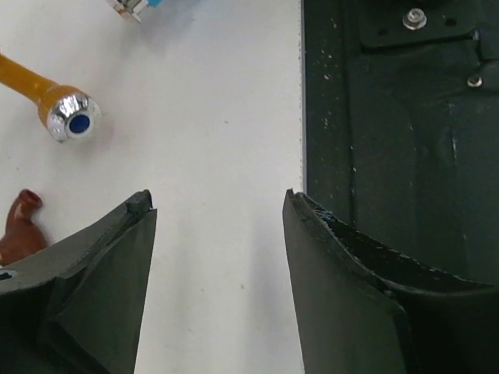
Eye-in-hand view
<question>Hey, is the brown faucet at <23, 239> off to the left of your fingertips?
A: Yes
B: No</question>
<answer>A</answer>
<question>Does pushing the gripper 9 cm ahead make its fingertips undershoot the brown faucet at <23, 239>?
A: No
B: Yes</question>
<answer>A</answer>
